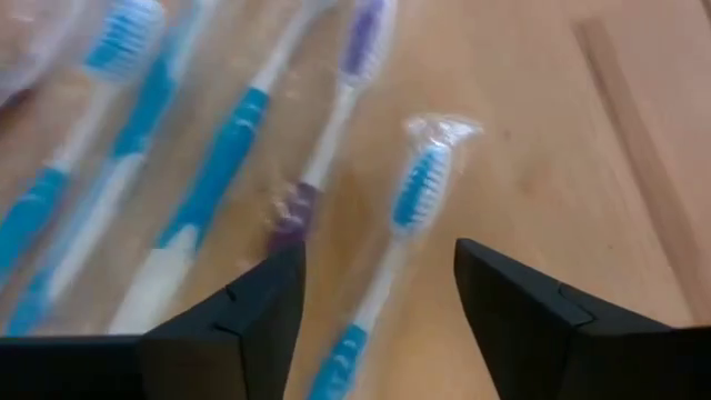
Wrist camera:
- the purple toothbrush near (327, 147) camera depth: 12.3 centimetres
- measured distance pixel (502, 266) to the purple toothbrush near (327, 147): 6.7 centimetres
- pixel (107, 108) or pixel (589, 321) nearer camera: Pixel (589, 321)
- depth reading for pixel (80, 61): 12.3 centimetres
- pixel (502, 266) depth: 8.6 centimetres
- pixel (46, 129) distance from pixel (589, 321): 16.6 centimetres
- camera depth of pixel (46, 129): 12.4 centimetres
